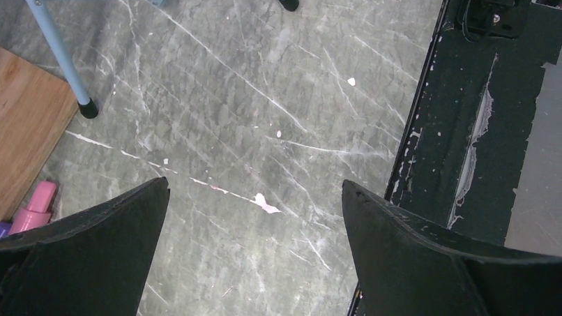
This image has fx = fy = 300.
**Question:** If a wipe transition reveals the image starting from the right edge, is the gripper revealed before or after the pink plastic toy microphone?
**Answer:** before

**Question:** Which border of the frame, right or left, lies furthest from the pink plastic toy microphone?
**Answer:** right

